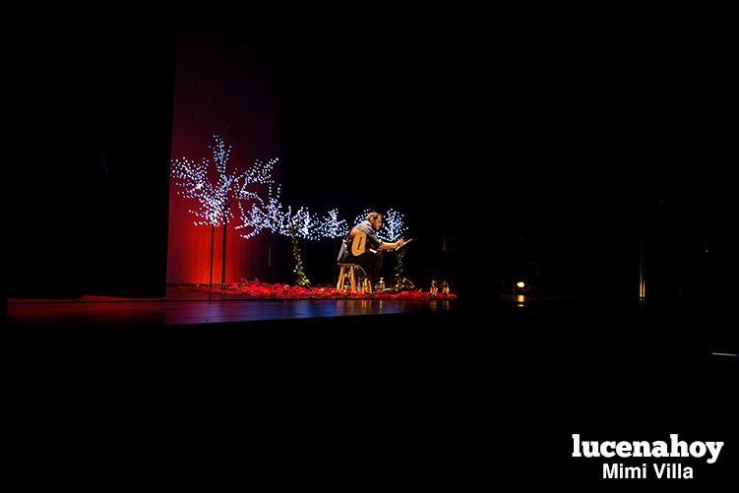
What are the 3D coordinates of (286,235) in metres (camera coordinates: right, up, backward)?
(-1.48, 0.19, -10.30)

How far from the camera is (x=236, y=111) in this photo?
1014cm

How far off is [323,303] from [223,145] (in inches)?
228

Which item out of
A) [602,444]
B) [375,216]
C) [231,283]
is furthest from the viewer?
[231,283]

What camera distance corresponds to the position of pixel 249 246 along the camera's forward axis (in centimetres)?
1036

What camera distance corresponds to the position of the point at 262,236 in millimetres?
10492

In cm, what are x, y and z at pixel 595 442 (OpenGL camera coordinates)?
(126, -109, -321)

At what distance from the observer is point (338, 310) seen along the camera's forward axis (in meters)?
3.96

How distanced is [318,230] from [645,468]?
7465 millimetres

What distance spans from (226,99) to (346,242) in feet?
12.9

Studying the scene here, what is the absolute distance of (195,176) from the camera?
31.5 ft

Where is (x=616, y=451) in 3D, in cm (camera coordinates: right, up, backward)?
(131, -109, -306)

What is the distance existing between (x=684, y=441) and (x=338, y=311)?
7.26ft

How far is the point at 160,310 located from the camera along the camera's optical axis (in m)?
3.72

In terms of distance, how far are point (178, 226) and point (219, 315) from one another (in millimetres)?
6707

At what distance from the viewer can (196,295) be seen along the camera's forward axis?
615 centimetres

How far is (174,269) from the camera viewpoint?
31.1ft

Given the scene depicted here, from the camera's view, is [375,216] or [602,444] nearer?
[602,444]

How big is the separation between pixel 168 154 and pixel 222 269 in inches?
164

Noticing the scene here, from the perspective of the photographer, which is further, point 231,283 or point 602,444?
point 231,283

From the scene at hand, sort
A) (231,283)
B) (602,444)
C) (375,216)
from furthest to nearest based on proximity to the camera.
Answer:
1. (231,283)
2. (375,216)
3. (602,444)

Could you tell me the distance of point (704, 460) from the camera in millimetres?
3062
